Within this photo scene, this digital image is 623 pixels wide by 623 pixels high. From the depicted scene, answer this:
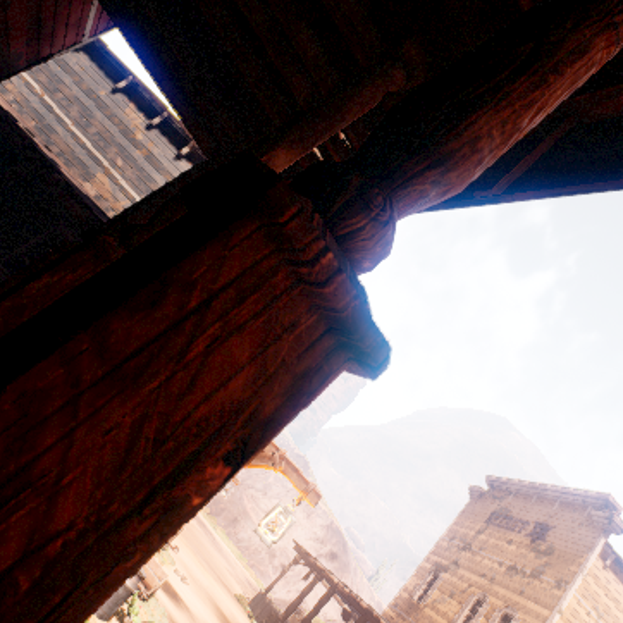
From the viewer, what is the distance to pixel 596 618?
66.7 feet

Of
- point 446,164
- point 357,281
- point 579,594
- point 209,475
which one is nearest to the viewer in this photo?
point 209,475

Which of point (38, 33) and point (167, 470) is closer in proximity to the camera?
point (167, 470)

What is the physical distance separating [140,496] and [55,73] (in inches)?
650

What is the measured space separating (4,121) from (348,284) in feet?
42.6

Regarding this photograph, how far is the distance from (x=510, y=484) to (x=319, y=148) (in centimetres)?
2716

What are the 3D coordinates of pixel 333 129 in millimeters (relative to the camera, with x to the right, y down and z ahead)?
(125, -1061, 3071)

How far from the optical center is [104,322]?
0.66m

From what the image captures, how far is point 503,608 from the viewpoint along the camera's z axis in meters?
22.3

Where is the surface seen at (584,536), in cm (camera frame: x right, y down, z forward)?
(1047, 840, 2181)

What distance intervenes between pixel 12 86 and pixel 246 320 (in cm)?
1642

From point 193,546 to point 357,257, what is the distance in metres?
30.6

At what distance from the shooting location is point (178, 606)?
15.2m

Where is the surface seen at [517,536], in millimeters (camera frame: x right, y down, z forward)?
(9006, 9550, 25026)

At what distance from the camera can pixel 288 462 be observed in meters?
6.24

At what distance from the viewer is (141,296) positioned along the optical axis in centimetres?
68

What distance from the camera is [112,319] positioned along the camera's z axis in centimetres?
67

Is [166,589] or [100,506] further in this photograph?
[166,589]

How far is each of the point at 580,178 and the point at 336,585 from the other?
2511 centimetres

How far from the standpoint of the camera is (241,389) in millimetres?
746

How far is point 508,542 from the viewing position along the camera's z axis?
82.4 feet

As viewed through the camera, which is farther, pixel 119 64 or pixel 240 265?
pixel 119 64

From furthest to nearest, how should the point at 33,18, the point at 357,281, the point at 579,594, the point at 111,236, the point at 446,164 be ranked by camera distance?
the point at 579,594, the point at 33,18, the point at 111,236, the point at 446,164, the point at 357,281
